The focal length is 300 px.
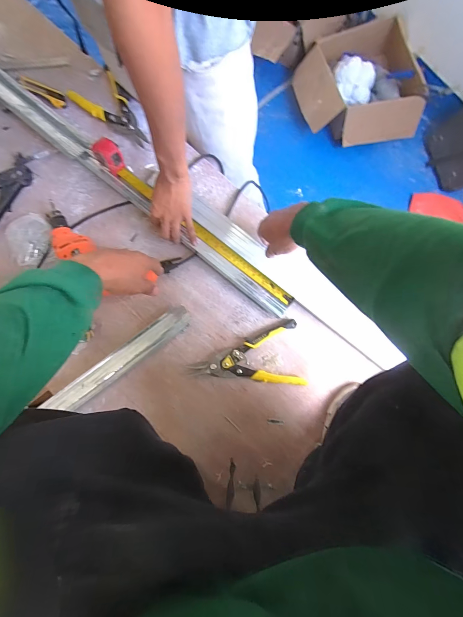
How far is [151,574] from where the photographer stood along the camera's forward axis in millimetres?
243

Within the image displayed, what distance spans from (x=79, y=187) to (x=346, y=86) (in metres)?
1.187

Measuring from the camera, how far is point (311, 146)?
1.380 meters

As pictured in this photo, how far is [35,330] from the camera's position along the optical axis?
0.950 feet

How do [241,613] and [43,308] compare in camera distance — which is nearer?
[241,613]

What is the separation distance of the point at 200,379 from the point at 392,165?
1396mm

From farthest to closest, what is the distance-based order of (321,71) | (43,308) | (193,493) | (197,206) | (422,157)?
(422,157)
(321,71)
(197,206)
(193,493)
(43,308)

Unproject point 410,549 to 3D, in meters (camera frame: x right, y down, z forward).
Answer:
(0.125, 0.169, 0.211)

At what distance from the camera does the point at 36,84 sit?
715mm

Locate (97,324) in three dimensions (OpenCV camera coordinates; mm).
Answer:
(-288, 35, 650)

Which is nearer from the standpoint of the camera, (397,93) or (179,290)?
(179,290)

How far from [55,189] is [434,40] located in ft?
5.940

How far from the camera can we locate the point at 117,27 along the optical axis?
1.071 feet

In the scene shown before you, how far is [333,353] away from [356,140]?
1.228 meters

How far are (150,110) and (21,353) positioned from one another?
35.0 centimetres

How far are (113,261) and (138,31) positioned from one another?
260 millimetres

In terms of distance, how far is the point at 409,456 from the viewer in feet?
0.781

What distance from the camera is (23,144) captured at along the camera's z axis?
713 mm

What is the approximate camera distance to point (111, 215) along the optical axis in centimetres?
68.4

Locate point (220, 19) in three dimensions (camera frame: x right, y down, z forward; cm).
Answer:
(-1.7, -46.3, 48.2)

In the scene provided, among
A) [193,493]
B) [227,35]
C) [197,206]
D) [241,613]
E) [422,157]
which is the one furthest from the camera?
[422,157]

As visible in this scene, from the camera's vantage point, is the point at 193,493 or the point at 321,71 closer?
the point at 193,493

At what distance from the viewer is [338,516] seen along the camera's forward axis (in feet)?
0.845
